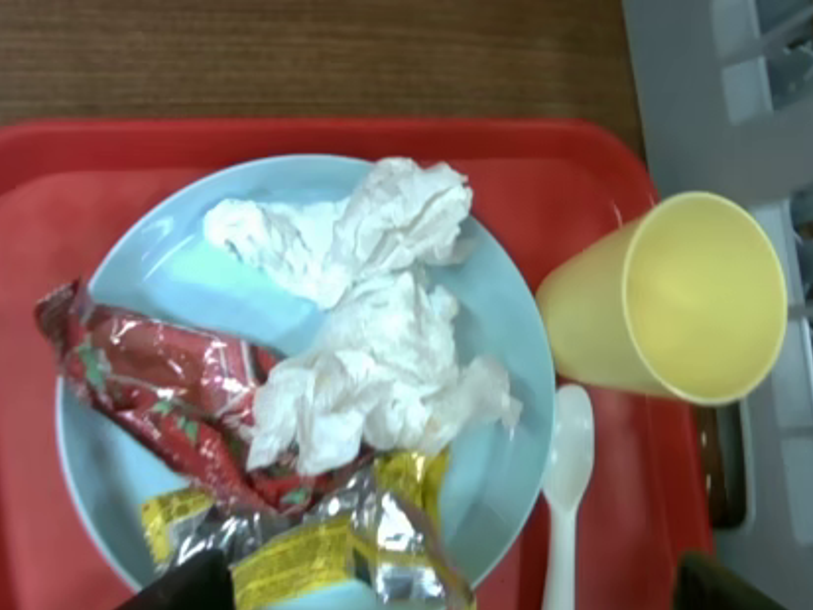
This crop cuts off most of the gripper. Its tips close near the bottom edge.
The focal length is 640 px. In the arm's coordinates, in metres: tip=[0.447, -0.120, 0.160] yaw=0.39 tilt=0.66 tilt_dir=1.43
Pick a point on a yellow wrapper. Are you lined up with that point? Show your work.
Yellow wrapper: pixel (319, 549)
Spot straight below the gripper: (314, 489)
Gap right in the picture: about 0.005 m
Gap up in the picture: about -0.023 m
Picture right, in the arm's axes = (cos(yaw), sin(yaw)) = (cos(0.39), sin(0.39)) = (0.925, 0.380)
Picture up, in the arm's axes = (-sin(yaw), cos(yaw)) = (-0.380, 0.925)
Move = gap right * picture right + gap up * picture up = 0.005 * (0.925, 0.380) + (-0.023) * (-0.380, 0.925) = (0.013, -0.019) m
Target = tip + move = (0.447, -0.120) + (0.013, -0.019) = (0.460, -0.139) m
Distance to move = sqrt(0.013^2 + (-0.019)^2) = 0.023 m
Lined up (within 0.02 m)? 0.023 >= 0.02, so no
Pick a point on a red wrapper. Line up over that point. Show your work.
Red wrapper: pixel (162, 384)
Spot straight below the gripper: (314, 489)
Gap right in the picture: about -0.049 m
Gap up in the picture: about 0.034 m
Picture right, in the arm's axes = (cos(yaw), sin(yaw)) = (cos(0.39), sin(0.39)) = (0.925, 0.380)
Picture up, in the arm's axes = (-sin(yaw), cos(yaw)) = (-0.380, 0.925)
Move = gap right * picture right + gap up * picture up = -0.049 * (0.925, 0.380) + 0.034 * (-0.380, 0.925) = (-0.058, 0.013) m
Target = tip + move = (0.447, -0.120) + (-0.058, 0.013) = (0.389, -0.107) m
Distance to move = sqrt((-0.058)^2 + 0.013^2) = 0.059 m
Lined up before the move (within 0.02 m)? 0.059 >= 0.02, so no
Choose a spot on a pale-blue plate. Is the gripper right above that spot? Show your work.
Pale-blue plate: pixel (172, 256)
Spot straight below the gripper: (314, 489)
Gap right in the picture: about -0.049 m
Gap up in the picture: about 0.081 m
Picture right, in the arm's axes = (cos(yaw), sin(yaw)) = (cos(0.39), sin(0.39)) = (0.925, 0.380)
Picture up, in the arm's axes = (-sin(yaw), cos(yaw)) = (-0.380, 0.925)
Move = gap right * picture right + gap up * picture up = -0.049 * (0.925, 0.380) + 0.081 * (-0.380, 0.925) = (-0.076, 0.056) m
Target = tip + move = (0.447, -0.120) + (-0.076, 0.056) = (0.371, -0.064) m
Distance to move = sqrt((-0.076)^2 + 0.056^2) = 0.094 m
Lined up (within 0.02 m)? 0.094 >= 0.02, so no
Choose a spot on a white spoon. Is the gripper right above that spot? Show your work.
White spoon: pixel (563, 532)
Spot straight below the gripper: (314, 489)
Gap right in the picture: about 0.113 m
Gap up in the picture: about -0.025 m
Picture right, in the arm's axes = (cos(yaw), sin(yaw)) = (cos(0.39), sin(0.39)) = (0.925, 0.380)
Picture up, in the arm's axes = (-sin(yaw), cos(yaw)) = (-0.380, 0.925)
Move = gap right * picture right + gap up * picture up = 0.113 * (0.925, 0.380) + (-0.025) * (-0.380, 0.925) = (0.114, 0.020) m
Target = tip + move = (0.447, -0.120) + (0.114, 0.020) = (0.561, -0.100) m
Distance to move = sqrt(0.114^2 + 0.020^2) = 0.116 m
Lined up (within 0.02 m)? 0.116 >= 0.02, so no
